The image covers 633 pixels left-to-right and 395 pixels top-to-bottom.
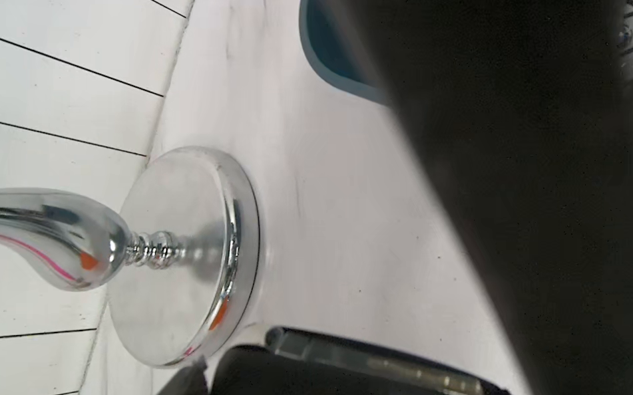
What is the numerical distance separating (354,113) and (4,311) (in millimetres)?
321

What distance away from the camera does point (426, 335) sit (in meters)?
0.227

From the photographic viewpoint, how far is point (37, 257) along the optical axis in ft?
0.913

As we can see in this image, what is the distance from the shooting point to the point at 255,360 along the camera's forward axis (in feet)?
0.291

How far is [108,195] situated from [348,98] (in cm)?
26.4

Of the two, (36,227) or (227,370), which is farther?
(36,227)

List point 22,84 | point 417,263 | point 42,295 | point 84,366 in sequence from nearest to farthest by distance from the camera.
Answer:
point 417,263, point 22,84, point 42,295, point 84,366

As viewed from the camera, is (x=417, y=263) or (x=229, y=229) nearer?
(x=417, y=263)

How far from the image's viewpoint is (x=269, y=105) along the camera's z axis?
0.312m

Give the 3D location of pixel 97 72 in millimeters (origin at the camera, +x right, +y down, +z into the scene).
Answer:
(-190, -105, 406)

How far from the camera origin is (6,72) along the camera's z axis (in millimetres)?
364

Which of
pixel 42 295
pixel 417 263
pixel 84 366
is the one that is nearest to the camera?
pixel 417 263

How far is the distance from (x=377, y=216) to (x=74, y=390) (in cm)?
34.3

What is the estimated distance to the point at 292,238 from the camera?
0.939ft

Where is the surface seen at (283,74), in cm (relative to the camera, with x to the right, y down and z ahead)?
(-2.2, -8.1, 30.8)

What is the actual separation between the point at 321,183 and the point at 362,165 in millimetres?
31

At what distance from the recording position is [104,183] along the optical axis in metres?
0.425

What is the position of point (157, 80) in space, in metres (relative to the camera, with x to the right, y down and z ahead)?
(-0.142, -0.101, 0.413)

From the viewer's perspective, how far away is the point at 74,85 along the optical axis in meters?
0.396

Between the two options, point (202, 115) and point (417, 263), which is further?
point (202, 115)

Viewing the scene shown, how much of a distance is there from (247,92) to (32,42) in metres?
0.187

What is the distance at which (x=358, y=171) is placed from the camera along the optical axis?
26.1cm

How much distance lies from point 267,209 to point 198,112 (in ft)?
0.359
